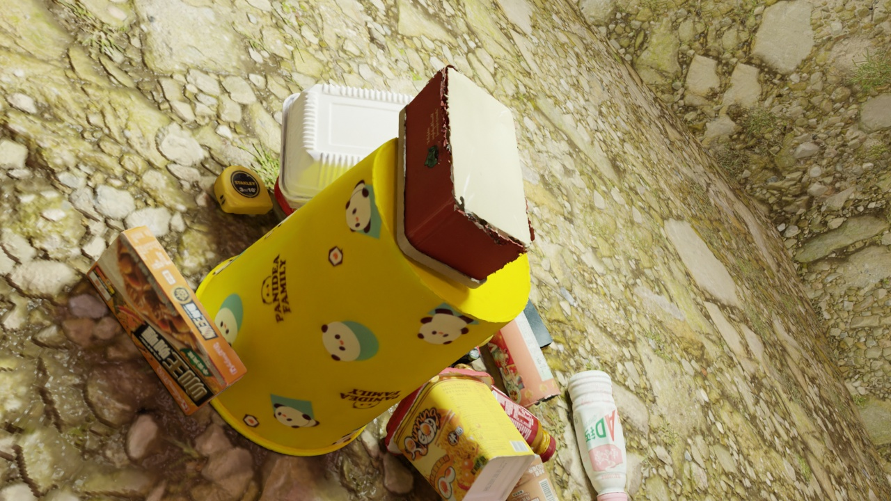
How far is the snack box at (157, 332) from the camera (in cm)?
54.3
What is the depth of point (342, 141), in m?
0.660
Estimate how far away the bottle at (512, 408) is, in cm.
80.9
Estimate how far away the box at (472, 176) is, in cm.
50.4
